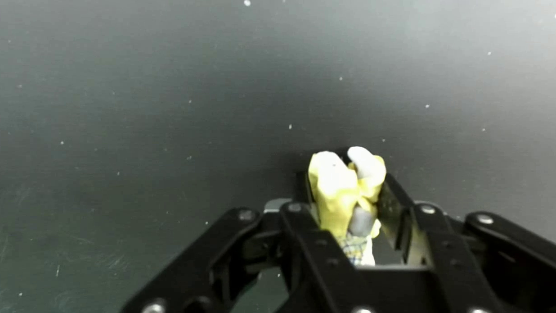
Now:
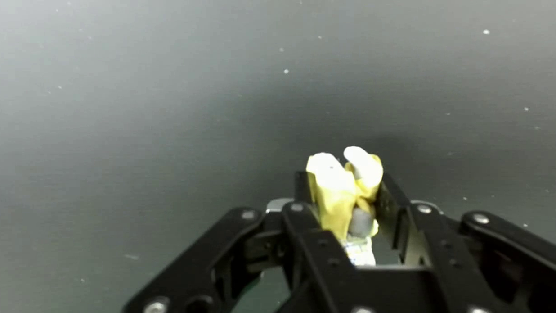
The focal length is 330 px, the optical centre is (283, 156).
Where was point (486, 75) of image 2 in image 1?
[244, 64]
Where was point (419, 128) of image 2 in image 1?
[150, 110]
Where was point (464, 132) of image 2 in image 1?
[211, 134]
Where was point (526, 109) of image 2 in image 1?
[291, 127]
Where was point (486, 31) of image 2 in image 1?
[246, 1]
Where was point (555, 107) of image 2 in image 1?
[326, 136]
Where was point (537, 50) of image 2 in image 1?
[309, 52]
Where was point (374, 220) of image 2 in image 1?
moved
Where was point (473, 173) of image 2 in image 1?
[221, 194]
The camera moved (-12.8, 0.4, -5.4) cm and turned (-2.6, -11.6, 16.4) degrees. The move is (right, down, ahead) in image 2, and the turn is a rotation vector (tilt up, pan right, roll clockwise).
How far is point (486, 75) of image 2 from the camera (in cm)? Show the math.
Match in image 1: (244, 64)
Lens distortion: small
With the camera's turn undone = (244, 64) rotated by (2.6, 11.6, -16.4) degrees = (283, 54)
Disparity in x = 283 − 486 = -203 px
Pixels from centre = 283 − 283 = 0 px
Depth = (focal length × move right − pixels from centre × move ahead) ÷ disparity = (330 × (-12.8) − 0 × (-5.4)) ÷ (-203) = (-4224 − 0) ÷ (-203) = -4224 ÷ (-203) = 20.8 cm
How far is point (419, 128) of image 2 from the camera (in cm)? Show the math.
Match in image 1: (150, 110)
Lens distortion: small
With the camera's turn undone = (150, 110) rotated by (2.6, 11.6, -16.4) degrees = (212, 126)
Disparity in x = 212 − 419 = -207 px
Pixels from centre = 212 − 283 = -71 px
Depth = (focal length × move right − pixels from centre × move ahead) ÷ disparity = (330 × (-12.8) − (-71) × (-5.4)) ÷ (-207) = (-4224 − 383.4) ÷ (-207) = -4607.4 ÷ (-207) = 22.3 cm
